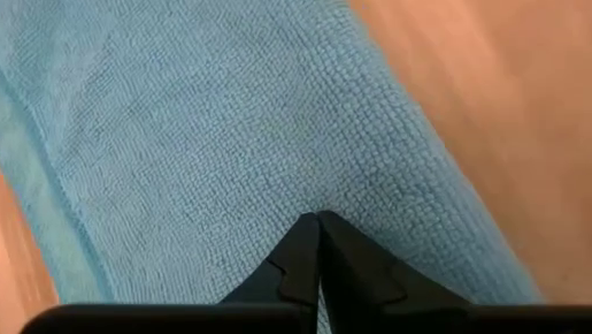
The 3D distance between the spot at pixel <30, 240> and the spot at pixel <155, 73> comes to 0.09 m.
The depth of the spot at pixel <162, 205> is 0.12 m.
Depth-wise, of the spot at pixel <155, 73> and the spot at pixel <30, 240>, the nearer is the spot at pixel <155, 73>.
